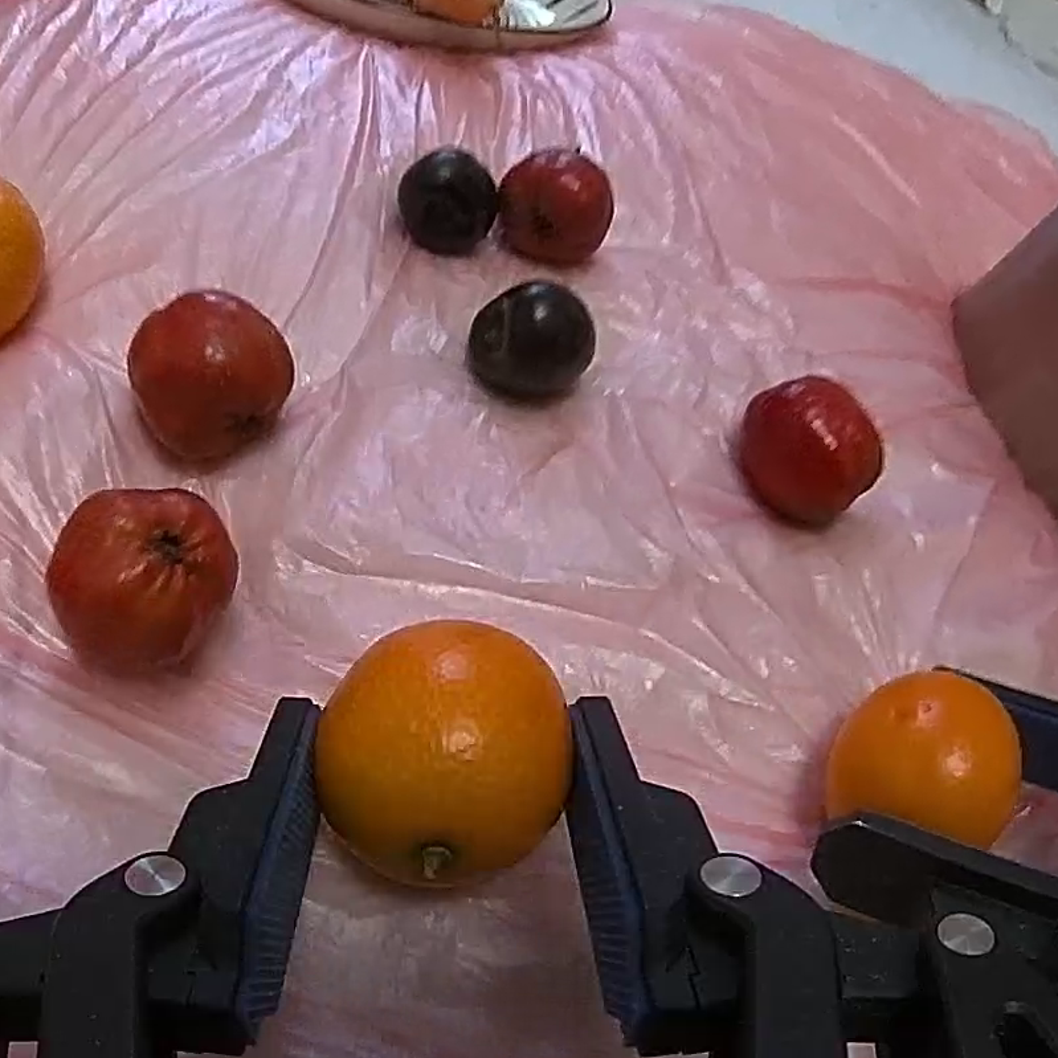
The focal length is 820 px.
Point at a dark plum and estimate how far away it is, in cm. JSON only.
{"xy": [529, 338], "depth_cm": 17.7}
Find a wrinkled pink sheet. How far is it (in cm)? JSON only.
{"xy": [564, 68], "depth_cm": 29.1}
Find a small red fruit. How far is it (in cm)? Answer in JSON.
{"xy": [556, 204], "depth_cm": 20.5}
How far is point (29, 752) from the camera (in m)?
0.115
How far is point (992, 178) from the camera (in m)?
0.365
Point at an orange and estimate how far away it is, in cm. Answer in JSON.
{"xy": [442, 768], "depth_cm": 9.9}
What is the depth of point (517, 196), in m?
0.208
